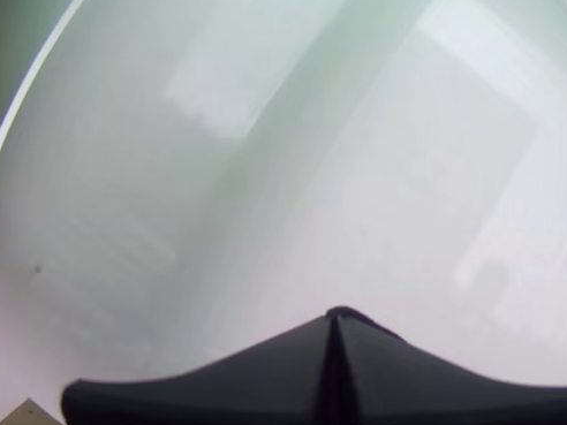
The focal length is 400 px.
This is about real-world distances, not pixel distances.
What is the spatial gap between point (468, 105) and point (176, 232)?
539 mm

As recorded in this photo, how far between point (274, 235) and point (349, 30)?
37.1 cm

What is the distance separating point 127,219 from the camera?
25.77 inches

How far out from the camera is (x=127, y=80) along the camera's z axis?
65.5 cm

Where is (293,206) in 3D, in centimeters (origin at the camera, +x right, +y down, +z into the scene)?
(1.5, -0.9, 63.5)

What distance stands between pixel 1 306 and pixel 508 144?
105.5 centimetres

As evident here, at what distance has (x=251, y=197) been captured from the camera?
639 mm

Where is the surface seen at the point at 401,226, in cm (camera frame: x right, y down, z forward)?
(19.1, 2.2, 62.4)

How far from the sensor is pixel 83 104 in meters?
0.661

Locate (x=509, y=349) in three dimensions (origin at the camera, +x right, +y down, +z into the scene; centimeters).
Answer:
(41.1, 25.4, 61.3)

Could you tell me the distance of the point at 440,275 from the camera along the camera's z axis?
0.621m

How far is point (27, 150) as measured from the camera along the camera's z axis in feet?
2.210

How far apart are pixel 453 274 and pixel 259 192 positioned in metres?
0.350

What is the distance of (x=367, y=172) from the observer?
627 millimetres

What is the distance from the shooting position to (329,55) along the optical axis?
0.629 meters

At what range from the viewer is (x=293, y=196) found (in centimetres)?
63.5

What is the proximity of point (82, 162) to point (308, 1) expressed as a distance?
494 millimetres

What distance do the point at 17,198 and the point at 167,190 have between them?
347 mm
